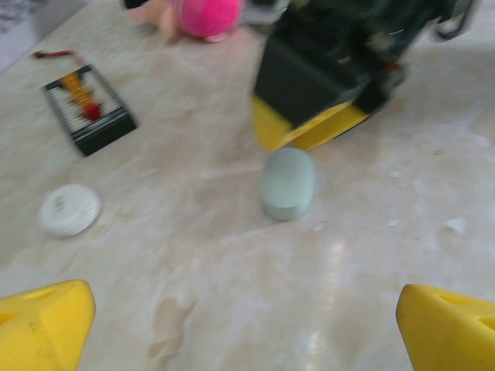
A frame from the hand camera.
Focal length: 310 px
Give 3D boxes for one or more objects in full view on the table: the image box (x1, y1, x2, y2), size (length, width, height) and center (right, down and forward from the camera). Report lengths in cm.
1. white round disc: [39, 184, 101, 237], [4.5, 4.4, 2.1], [-15.2, 2.4, 26.1] cm

